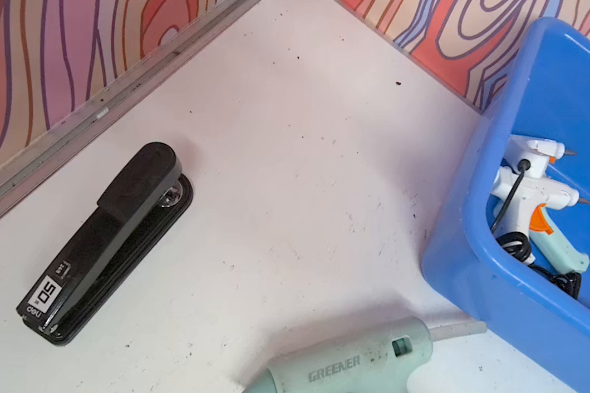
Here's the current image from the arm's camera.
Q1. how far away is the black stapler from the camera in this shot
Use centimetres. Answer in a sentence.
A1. I'd estimate 27.0 cm.

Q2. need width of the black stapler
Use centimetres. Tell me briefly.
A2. Somewhere near 5.1 cm.

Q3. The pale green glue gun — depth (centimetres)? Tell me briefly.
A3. 29.3 cm, roughly.

